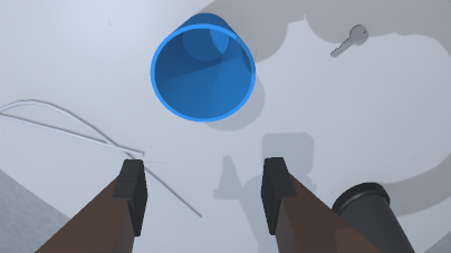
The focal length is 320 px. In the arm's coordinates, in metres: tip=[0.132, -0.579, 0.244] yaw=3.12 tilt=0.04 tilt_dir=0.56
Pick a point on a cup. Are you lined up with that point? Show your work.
Cup: pixel (203, 70)
Spot straight below the gripper: (209, 43)
Offset right in the image ≈ -0.006 m
Offset up in the image ≈ -0.021 m
Image right, in the arm's axes = (cos(yaw), sin(yaw)) = (cos(3.12), sin(3.12)) = (-1.000, 0.022)
Image up, in the arm's axes = (-sin(yaw), cos(yaw)) = (-0.022, -1.000)
Move = offset right × image right + offset up × image up = -0.006 × (-1.000, 0.022) + (-0.021) × (-0.022, -1.000) = (0.006, 0.021) m
Goal = tip + move = (0.132, -0.579) + (0.006, 0.021) = (0.138, -0.558) m
Distance to move = √(0.006² + 0.021²) = 0.022 m
Lined up (within 0.02 m)? 0.022 ≥ 0.02, so no
